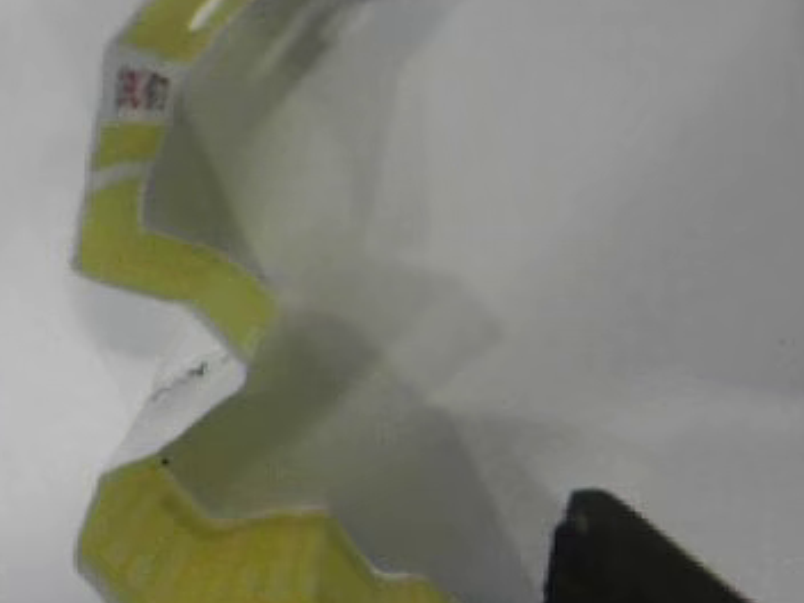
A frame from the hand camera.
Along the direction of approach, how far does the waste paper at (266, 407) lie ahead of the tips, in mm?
42 mm.
